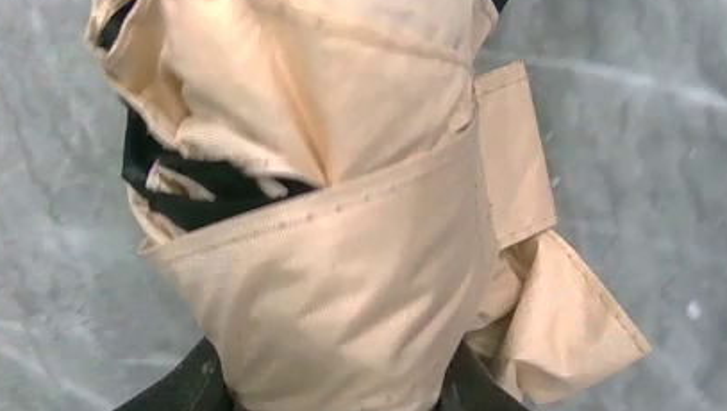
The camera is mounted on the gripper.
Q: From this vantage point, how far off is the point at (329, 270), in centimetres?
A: 10.0 cm.
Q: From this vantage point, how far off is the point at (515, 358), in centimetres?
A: 15.6 cm.
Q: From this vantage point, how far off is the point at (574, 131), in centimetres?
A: 17.2 cm.
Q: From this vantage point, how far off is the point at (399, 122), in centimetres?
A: 10.2 cm.
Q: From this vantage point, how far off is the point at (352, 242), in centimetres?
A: 10.0 cm.
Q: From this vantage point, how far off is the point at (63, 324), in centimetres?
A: 16.9 cm.
